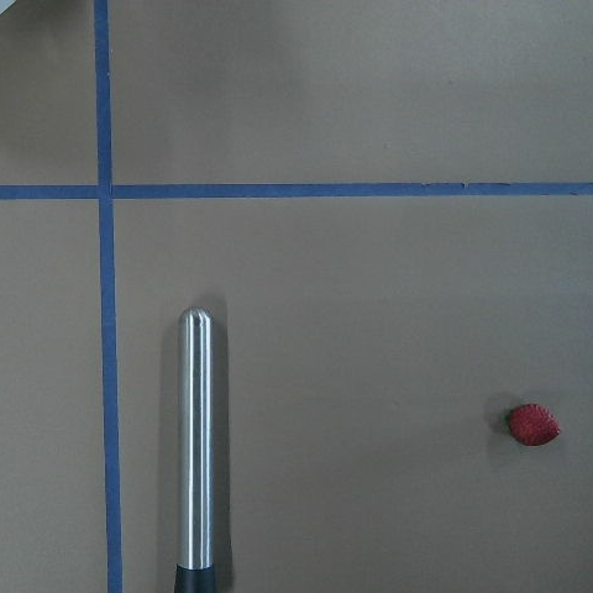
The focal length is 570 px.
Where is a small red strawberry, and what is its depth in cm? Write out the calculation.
Location: (533, 425)
Edge pixels: (517, 439), (546, 410)
Size in pixels = sqrt((546 - 517)**2 + (439 - 410)**2) = 41 px
Real size ~ 2.9 cm
Distance from the camera = focal length * real size / size in pixels = 570 * 2.9 / 41 = 40.3 cm
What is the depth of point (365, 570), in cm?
41.5
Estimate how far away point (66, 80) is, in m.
0.403
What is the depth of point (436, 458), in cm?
42.3
